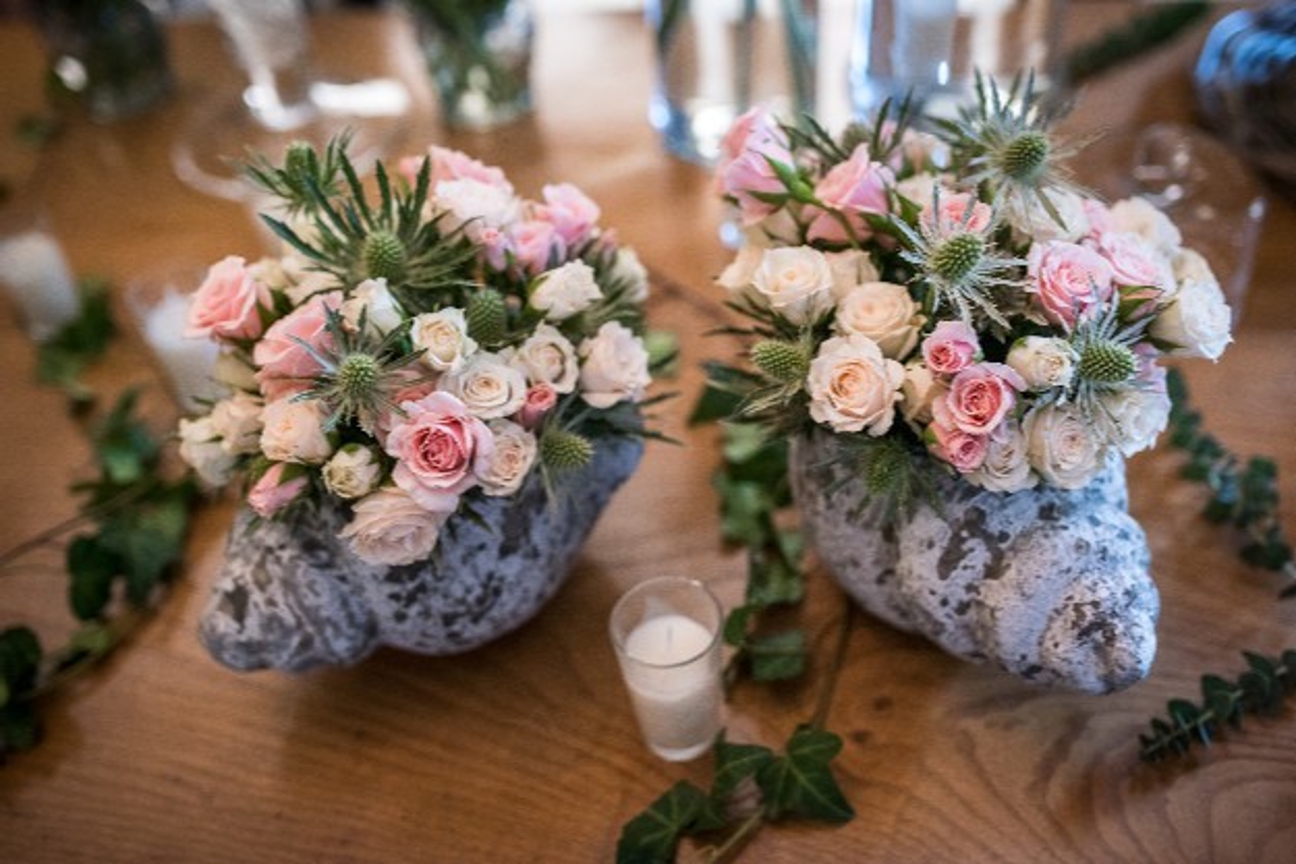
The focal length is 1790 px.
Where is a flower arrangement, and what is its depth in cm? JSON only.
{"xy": [956, 297], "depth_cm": 61.2}
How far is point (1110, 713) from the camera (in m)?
0.682
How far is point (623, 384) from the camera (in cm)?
66.2
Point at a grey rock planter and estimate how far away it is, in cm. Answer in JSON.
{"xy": [411, 601], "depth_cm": 68.3}
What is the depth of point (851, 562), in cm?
68.8
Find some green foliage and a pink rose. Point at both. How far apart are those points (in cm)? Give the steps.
Green foliage: at (1222, 705), depth ≈ 66.5 cm
Pink rose: at (438, 450), depth ≈ 61.9 cm
Difference across the image ≈ 30.2 cm
Depth difference = 66.5 − 61.9 = 4.6 cm
Total distance = √(difference across the image² + depth difference²) = √(30.2² + 4.6²) = 30.5 cm
